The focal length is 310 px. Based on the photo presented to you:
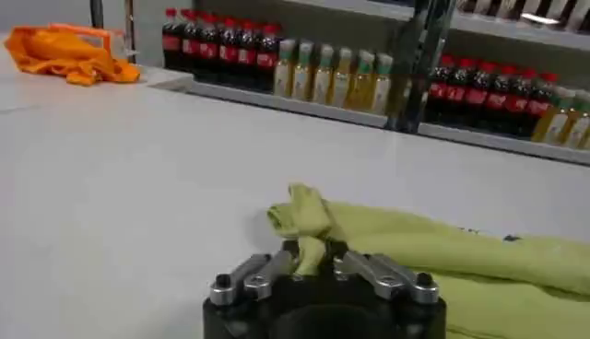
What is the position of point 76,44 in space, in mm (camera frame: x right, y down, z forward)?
(-465, -273, 641)

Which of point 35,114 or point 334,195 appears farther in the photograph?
point 35,114

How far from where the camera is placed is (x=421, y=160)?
0.473 m

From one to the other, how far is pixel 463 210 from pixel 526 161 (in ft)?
1.200

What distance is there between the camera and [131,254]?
0.630 ft

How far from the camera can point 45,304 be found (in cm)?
15.2

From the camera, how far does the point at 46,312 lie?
0.485 feet

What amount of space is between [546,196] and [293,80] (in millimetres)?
856

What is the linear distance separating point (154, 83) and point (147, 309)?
0.665m

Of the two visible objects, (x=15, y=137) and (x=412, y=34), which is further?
(x=412, y=34)

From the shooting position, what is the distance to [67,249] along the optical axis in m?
0.187

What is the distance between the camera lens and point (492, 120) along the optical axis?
109.0 centimetres

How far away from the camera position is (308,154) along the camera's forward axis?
0.416 meters

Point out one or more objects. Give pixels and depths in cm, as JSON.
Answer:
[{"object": "T-shirt", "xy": [433, 253], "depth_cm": 24.0}]

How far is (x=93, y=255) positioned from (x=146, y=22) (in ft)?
5.000

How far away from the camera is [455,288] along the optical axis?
22.1 cm

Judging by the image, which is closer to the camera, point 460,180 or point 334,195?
point 334,195

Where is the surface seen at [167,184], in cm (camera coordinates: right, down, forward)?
(-11.9, 1.1, 28.1)
